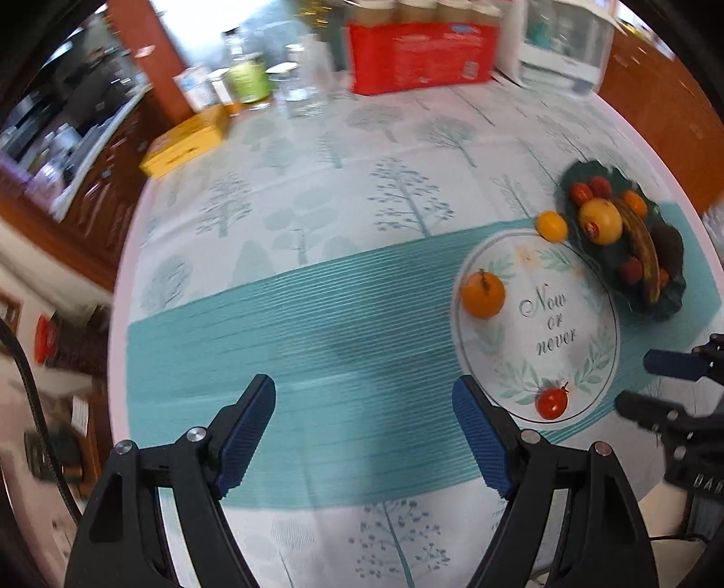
### Which is the more faraway one, pixel column 213, row 520 or pixel column 370, row 365? Tell me briefly.
pixel column 370, row 365

### between the tomato at column 551, row 403 and pixel column 539, row 299 which is further from camera
Tell me briefly.
Farther: pixel column 539, row 299

### Judging from the image, how far is pixel column 546, row 471 from the tomato at column 551, row 403? Tell me briefly.
approx 167 millimetres

### Which is further off, pixel column 472, row 289 or pixel column 509, row 212? Tell me briefly.
It's pixel column 509, row 212.

### Which has more distance from the camera: pixel column 317, row 187 or pixel column 546, row 471? Tell me briefly.
Pixel column 317, row 187 is more distant.

### Determine the distance from pixel column 509, row 212 to pixel column 213, row 520. Tell me briefly.
Approximately 340 millimetres.

### How far do you reckon pixel column 317, row 187 is from pixel column 539, row 299? Tell me briefly.
I'd say 279 millimetres.

